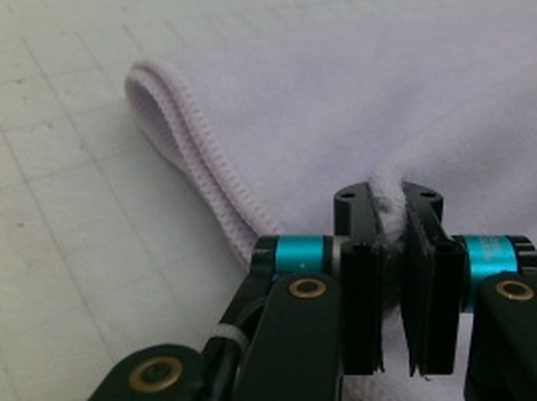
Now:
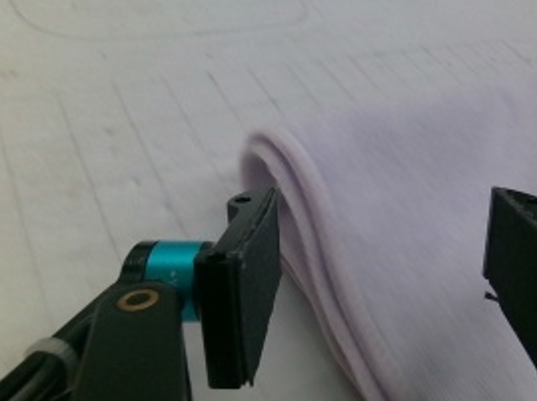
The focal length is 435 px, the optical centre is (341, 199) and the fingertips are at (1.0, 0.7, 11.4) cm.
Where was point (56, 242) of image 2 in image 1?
out of view
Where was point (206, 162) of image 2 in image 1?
[121, 107]
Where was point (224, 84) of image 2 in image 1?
[140, 35]
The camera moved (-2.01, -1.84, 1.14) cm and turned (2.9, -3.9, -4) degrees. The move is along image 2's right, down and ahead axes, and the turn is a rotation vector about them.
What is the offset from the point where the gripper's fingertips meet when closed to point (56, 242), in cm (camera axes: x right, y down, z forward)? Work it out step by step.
Match in image 1: out of view, so can't triangulate
Depth ≈ 12.4 cm
Right of the camera = (x − centre x) × depth / focal length = (56 − 341) × 12.4 / 435 = -8.1 cm
Down from the camera = (y − centre y) × depth / focal length = (242 − 199) × 12.4 / 435 = 1.2 cm
Offset = (right, down, depth) − fingertips = (-8.1, 1.2, 12.4) − (1.0, 0.7, 11.4) = (-9.1, 0.5, 1.0) cm
Would closing now pinch that exact spot? no
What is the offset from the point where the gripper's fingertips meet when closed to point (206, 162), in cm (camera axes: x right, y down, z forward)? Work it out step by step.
Match in image 1: (121, 107)
Lens distortion: small
Without the rotation = (121, 107) rotated by (-2.9, 3.9, 4) degrees = (165, 119)
Disparity in y = 119 − 162 = -43 px
Pixels from centre = 119 − 199 = -80 px
Depth = (focal length × move down − pixels from centre × move ahead) / disparity = (435 × (-1.84) − (-80) × 1.14) / (-43) = (-800.4 − (-91.2)) / (-43) = -709.2 / (-43) = 16.5 cm
Right of the camera = (x − centre x) × depth / focal length = (206 − 341) × 16.5 / 435 = -5.1 cm
Down from the camera = (y − centre y) × depth / focal length = (162 − 199) × 16.5 / 435 = -1.4 cm
Offset = (right, down, depth) − fingertips = (-5.1, -1.4, 16.5) − (1.0, 0.7, 11.4) = (-6.1, -2.1, 5.1) cm
Would closing now pinch that exact spot? no
